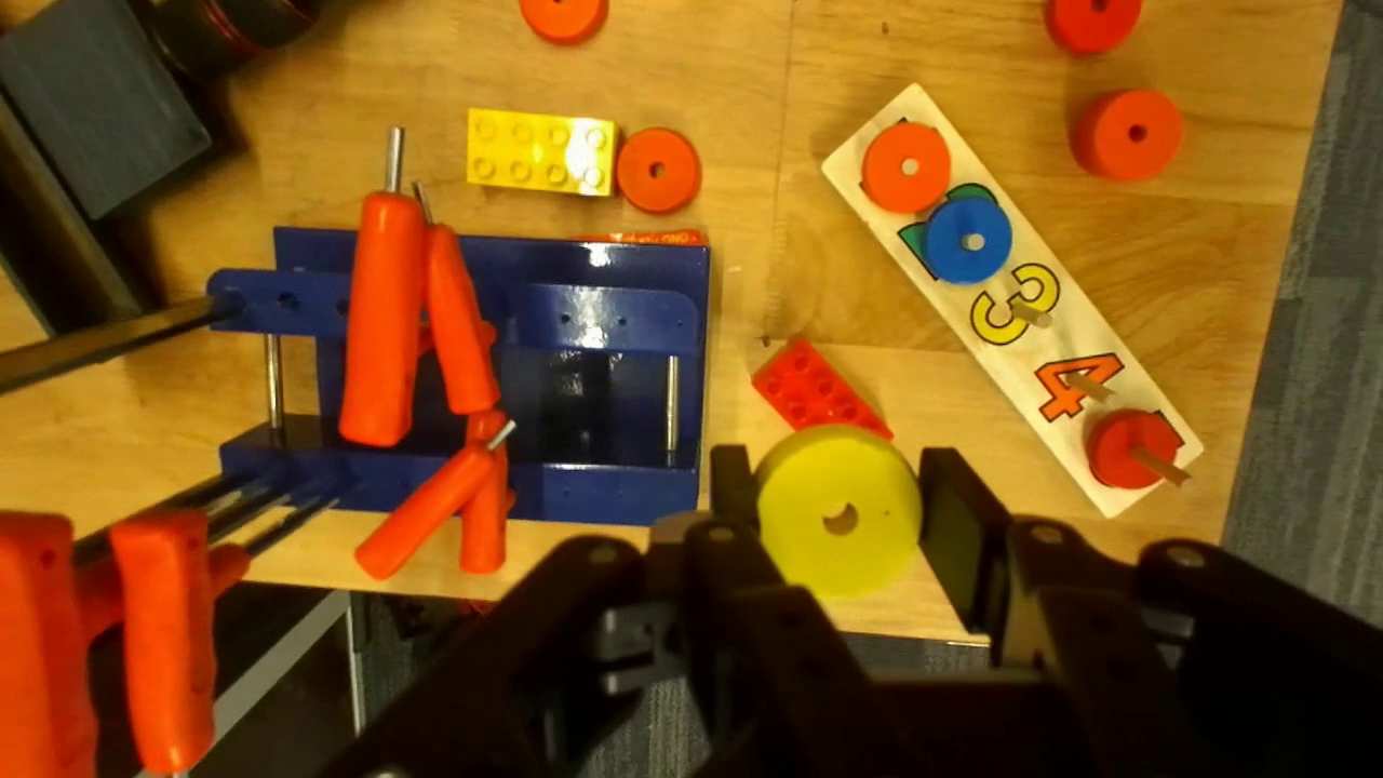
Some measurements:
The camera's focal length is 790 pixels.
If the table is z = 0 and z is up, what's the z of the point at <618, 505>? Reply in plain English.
Its height is 81 mm.
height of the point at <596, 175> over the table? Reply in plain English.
Its height is 22 mm.
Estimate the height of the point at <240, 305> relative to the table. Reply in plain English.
It's 81 mm up.
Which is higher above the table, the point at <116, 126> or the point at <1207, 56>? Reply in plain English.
The point at <116, 126> is higher.
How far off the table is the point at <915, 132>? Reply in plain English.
It's 22 mm up.
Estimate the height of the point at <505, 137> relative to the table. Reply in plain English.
Its height is 19 mm.
